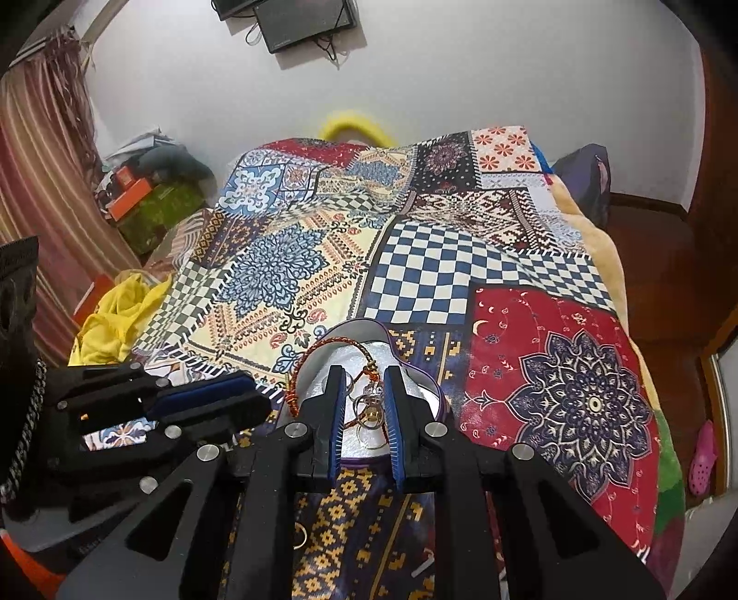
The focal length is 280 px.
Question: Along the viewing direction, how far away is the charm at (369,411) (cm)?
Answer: 16.2 centimetres

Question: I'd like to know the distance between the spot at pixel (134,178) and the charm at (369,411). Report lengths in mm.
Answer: 1678 millimetres

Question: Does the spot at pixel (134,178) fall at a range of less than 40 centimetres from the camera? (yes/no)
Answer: no

